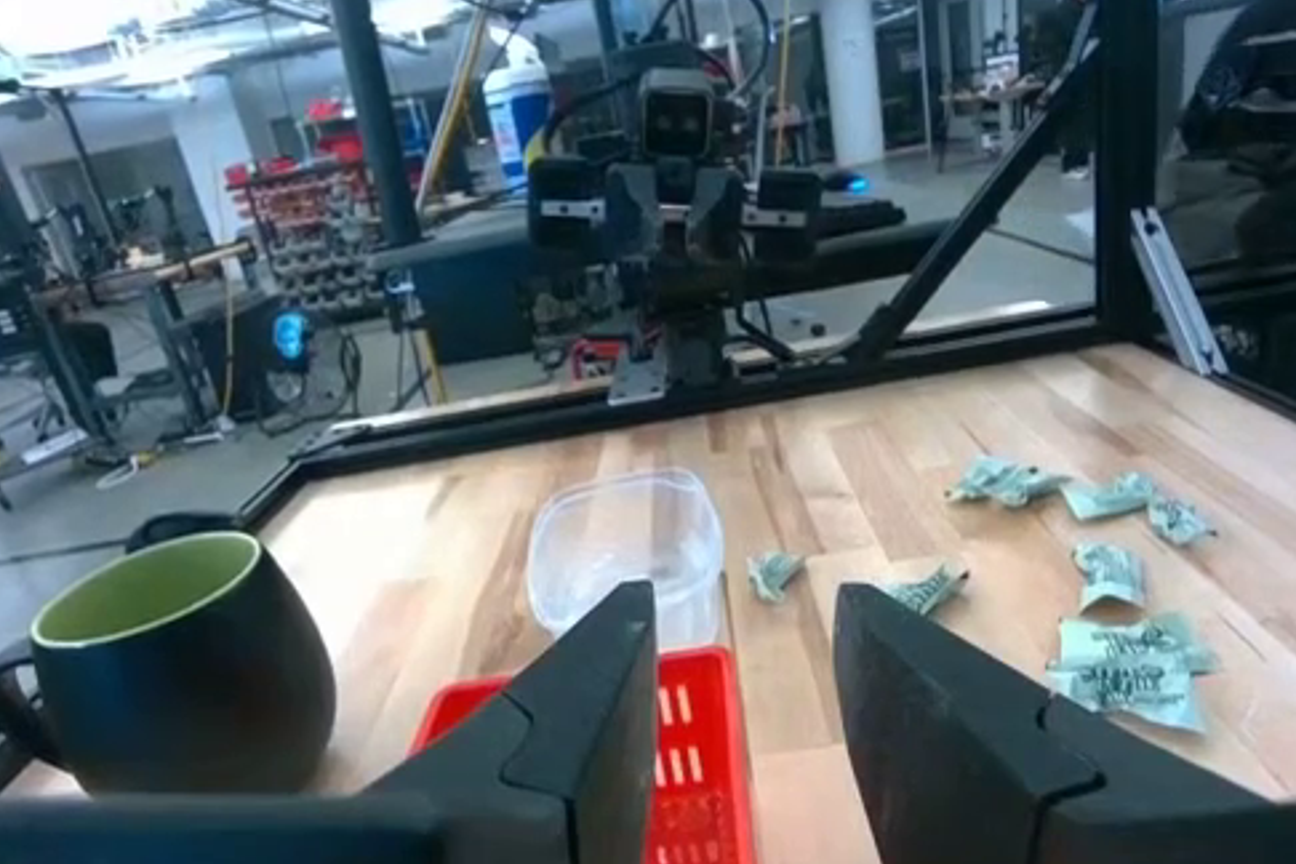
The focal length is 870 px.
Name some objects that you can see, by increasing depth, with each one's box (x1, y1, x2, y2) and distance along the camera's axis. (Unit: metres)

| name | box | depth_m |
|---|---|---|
| wrapped candy | [1048, 653, 1205, 733] | 0.280 |
| wrapped candy | [1053, 613, 1219, 675] | 0.306 |
| wrapped candy | [1072, 544, 1147, 611] | 0.331 |
| wrapped candy | [883, 565, 968, 616] | 0.342 |
| wrapped candy | [1149, 499, 1216, 547] | 0.350 |
| wrapped candy | [747, 552, 805, 603] | 0.374 |
| wrapped candy | [1061, 472, 1157, 523] | 0.376 |
| wrapped candy | [947, 456, 1067, 509] | 0.404 |

